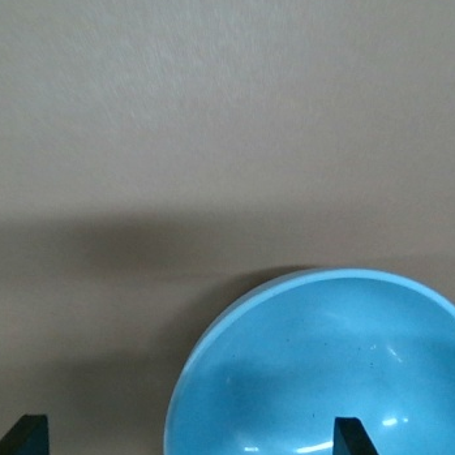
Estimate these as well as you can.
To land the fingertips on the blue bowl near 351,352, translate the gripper 2.7 in right, 0.1 in up and 2.8 in forward.
